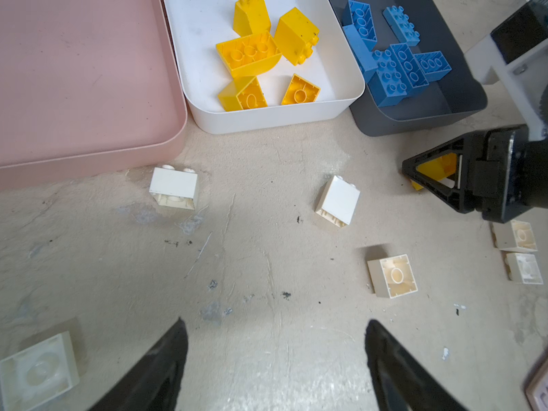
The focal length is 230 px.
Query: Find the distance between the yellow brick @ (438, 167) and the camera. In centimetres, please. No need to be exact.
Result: approximately 24 cm
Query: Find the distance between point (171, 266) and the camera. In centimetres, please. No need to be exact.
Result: approximately 19 cm
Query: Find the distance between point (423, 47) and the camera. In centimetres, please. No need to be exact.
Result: approximately 35 cm
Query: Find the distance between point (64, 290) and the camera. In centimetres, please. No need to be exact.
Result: approximately 17 cm
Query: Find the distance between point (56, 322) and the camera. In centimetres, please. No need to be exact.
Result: approximately 16 cm
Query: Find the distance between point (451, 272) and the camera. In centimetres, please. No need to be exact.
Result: approximately 25 cm
